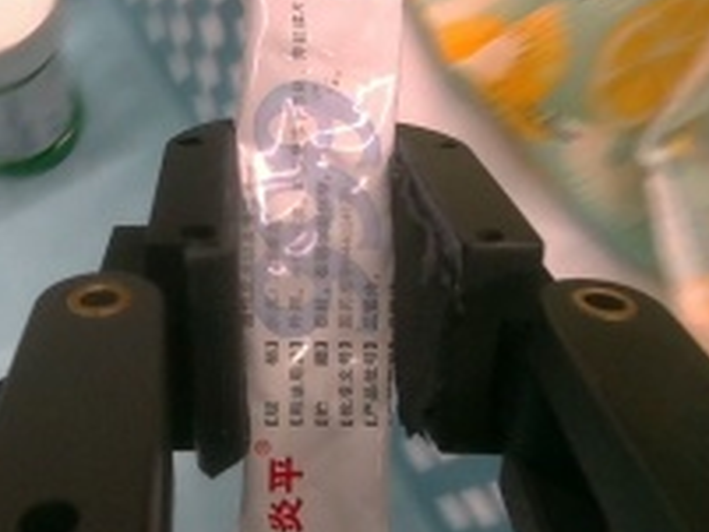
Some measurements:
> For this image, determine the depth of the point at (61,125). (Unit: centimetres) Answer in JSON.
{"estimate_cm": 20.2}
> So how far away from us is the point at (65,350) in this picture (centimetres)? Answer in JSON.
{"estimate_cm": 6.8}
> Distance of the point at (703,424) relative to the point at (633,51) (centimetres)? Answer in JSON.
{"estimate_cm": 16.4}
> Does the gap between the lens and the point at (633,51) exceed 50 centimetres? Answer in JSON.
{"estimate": false}
